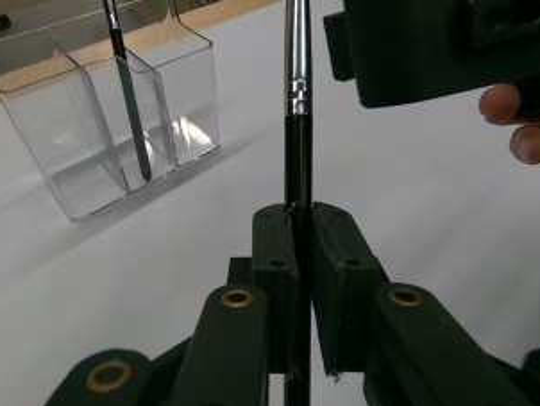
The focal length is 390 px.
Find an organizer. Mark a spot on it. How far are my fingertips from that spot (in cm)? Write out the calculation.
Where the fingertips would meet: pixel (294, 236), depth: about 11.2 cm
Organizer: pixel (90, 118), depth: about 22.3 cm
Forward = object depth - fingertip depth = 22.3 - 11.2 = 11.1 cm
Right of the fingertips: about -10.7 cm
Down from the fingertips: about -6.1 cm
Total distance = sqrt(forward^2 + right^2 + down^2) = sqrt(11.1^2 + (-10.7)^2 + (-6.1)^2) = 16.6 cm
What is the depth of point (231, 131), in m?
0.33
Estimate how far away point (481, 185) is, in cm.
28.9
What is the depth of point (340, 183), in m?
0.29
